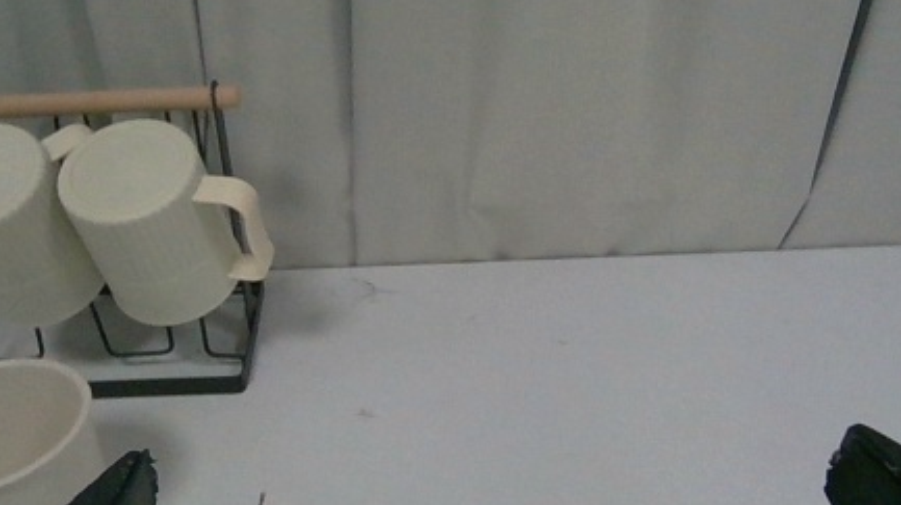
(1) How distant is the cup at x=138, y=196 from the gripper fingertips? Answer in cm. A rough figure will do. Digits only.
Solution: 36
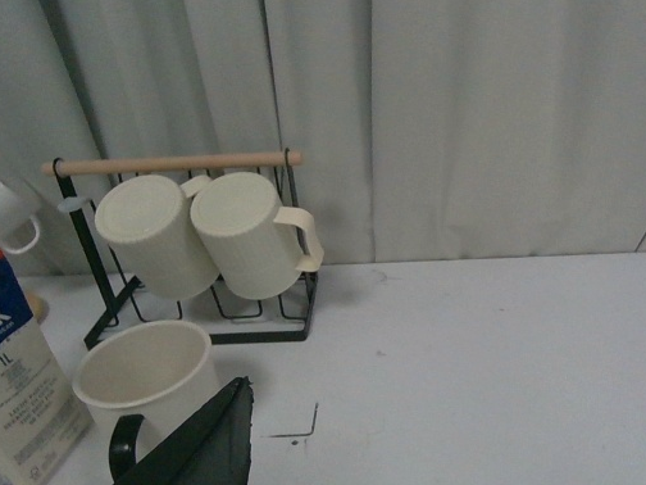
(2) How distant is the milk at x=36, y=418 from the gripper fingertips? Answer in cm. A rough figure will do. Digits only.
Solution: 37
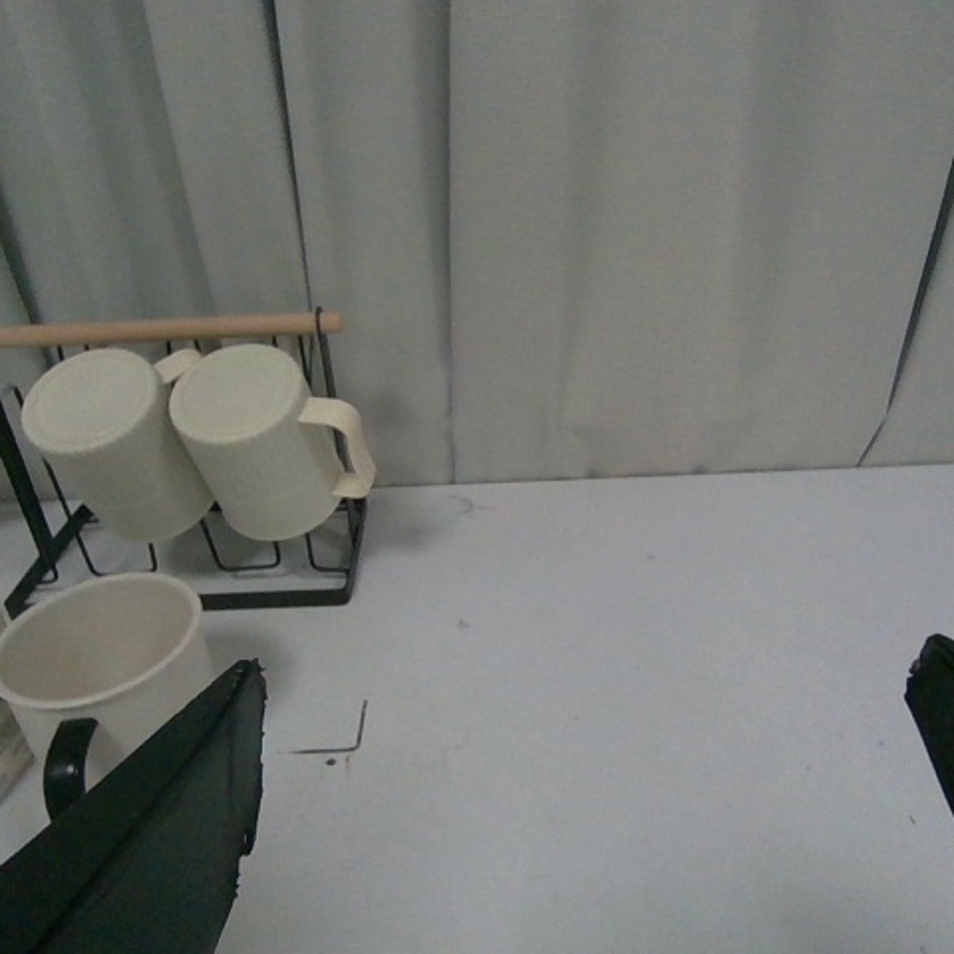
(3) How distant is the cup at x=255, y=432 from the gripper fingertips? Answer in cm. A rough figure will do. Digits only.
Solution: 35
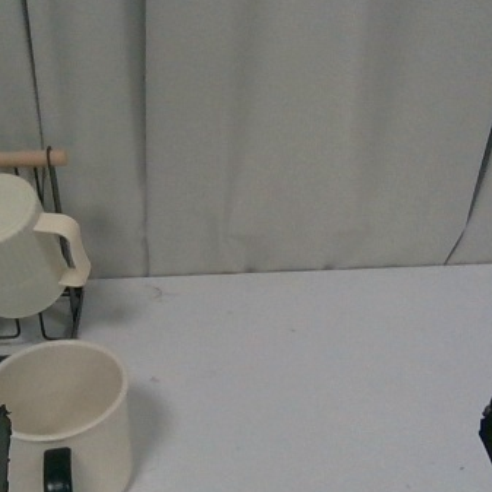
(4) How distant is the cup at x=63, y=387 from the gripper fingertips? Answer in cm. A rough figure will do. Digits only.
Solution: 34
